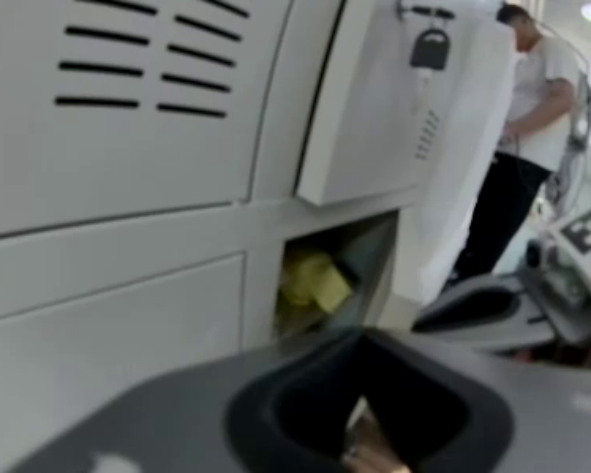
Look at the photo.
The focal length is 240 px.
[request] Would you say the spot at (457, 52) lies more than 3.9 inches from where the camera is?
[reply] yep
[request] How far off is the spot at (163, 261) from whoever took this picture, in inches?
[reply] 4.5 inches
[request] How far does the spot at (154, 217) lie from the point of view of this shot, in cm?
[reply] 10.2 centimetres
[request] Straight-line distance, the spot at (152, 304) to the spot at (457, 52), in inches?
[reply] 15.7 inches
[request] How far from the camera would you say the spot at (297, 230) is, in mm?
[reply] 172 millimetres
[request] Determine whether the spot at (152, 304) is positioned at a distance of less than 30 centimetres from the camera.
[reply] yep
